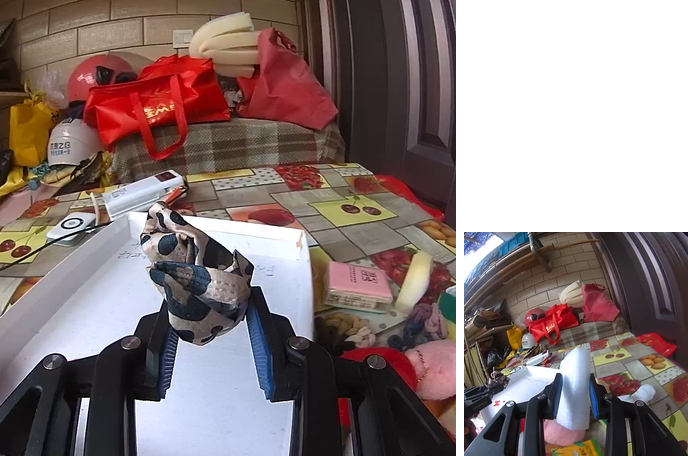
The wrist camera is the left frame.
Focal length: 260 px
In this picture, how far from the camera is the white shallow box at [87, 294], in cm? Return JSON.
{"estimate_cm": 25.4}

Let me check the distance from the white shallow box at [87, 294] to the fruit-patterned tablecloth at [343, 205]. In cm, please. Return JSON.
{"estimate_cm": 45.4}

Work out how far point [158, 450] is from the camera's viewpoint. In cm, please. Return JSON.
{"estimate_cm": 11.9}

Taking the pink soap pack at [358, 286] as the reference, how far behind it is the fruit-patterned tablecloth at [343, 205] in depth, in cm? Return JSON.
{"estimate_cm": 24.0}

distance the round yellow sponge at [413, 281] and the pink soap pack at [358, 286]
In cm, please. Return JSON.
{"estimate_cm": 6.0}

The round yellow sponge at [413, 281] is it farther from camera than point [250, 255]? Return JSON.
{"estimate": false}

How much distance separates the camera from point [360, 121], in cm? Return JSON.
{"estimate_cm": 77.0}

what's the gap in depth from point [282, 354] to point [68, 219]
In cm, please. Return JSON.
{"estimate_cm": 31.9}

